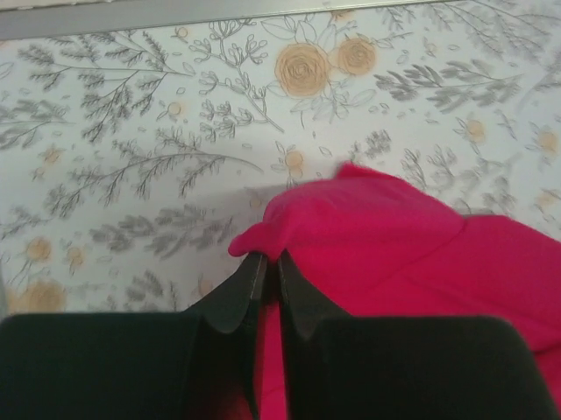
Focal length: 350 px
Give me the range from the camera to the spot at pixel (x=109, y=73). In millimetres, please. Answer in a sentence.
The range from the camera to the spot at pixel (x=109, y=73) is 244 mm.
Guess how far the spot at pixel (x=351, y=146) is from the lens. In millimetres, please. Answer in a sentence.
The estimated depth of the spot at pixel (x=351, y=146) from the camera is 254 mm.
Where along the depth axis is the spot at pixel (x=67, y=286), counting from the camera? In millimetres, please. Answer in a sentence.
The spot at pixel (x=67, y=286) sits 254 mm from the camera.
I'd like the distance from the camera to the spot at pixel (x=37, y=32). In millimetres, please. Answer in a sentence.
The camera is separated from the spot at pixel (x=37, y=32) by 242 mm.
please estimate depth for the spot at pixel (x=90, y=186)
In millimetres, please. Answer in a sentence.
The z-distance from the camera to the spot at pixel (x=90, y=186) is 250 mm.
